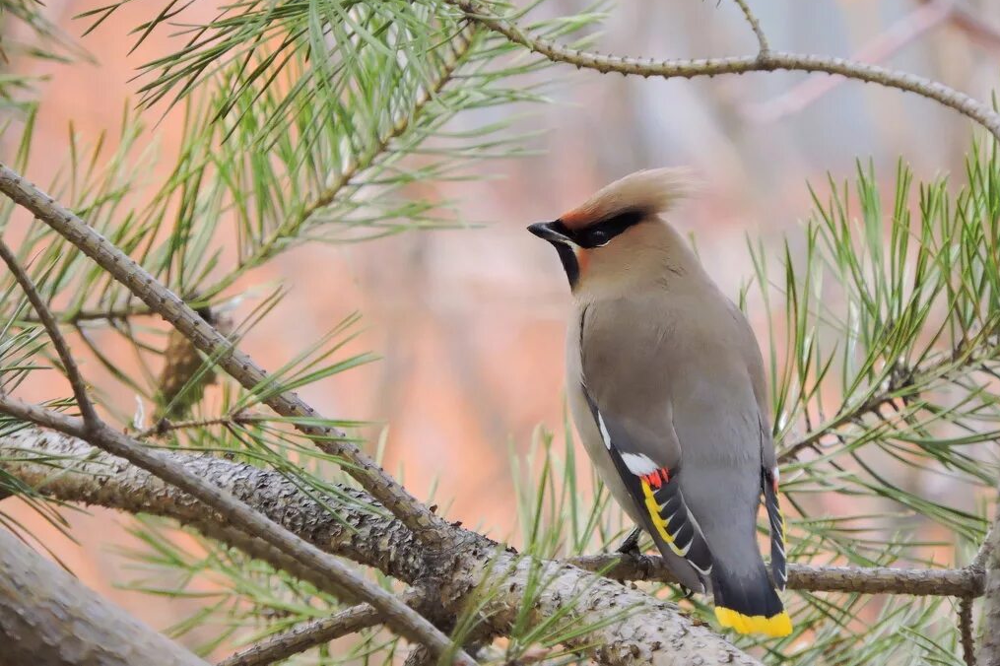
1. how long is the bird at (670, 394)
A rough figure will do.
20 centimeters
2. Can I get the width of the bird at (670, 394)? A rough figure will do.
8 centimeters
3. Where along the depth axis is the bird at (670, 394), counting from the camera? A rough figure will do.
80 centimeters
